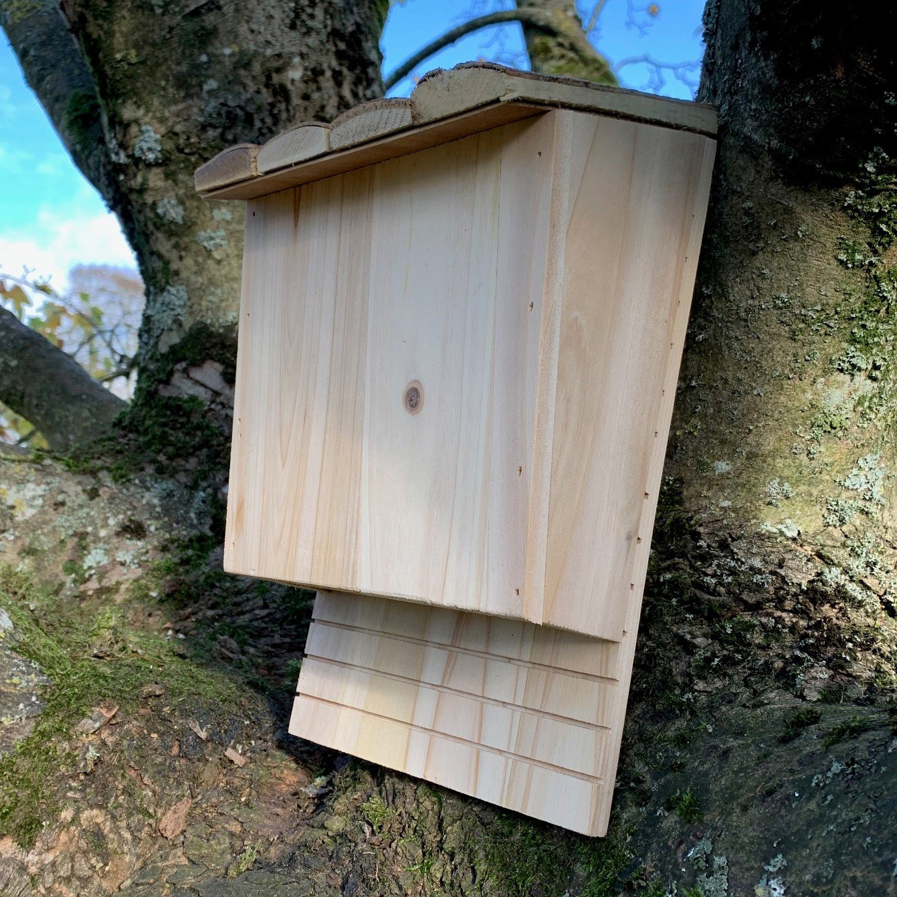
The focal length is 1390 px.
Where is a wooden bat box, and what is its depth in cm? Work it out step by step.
Location: (465, 415)
Opposite edges: (455, 786), (481, 65)
Apparent size = sqrt((481 - 455)**2 + (786 - 65)**2) = 721 px
Real size ~ 34.9 cm
Depth = focal length * real size / apparent size = 1390 * 34.9 / 721 = 67.3 cm
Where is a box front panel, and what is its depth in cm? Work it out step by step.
Location: (394, 376)
Opposite edges: (358, 588), (441, 146)
Apparent size = sqrt((441 - 358)**2 + (588 - 146)**2) = 450 px
Real size ~ 22.1 cm
Depth = focal length * real size / apparent size = 1390 * 22.1 / 450 = 68.3 cm
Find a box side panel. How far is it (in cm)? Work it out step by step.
Location: (619, 357)
Opposite edges: (586, 630), (644, 128)
Apparent size = sqrt((644 - 586)**2 + (630 - 128)**2) = 505 px
Real size ~ 23.9 cm
Depth = focal length * real size / apparent size = 1390 * 23.9 / 505 = 65.8 cm
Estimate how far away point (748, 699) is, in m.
0.65
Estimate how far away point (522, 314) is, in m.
0.63
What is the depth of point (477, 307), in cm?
64.8
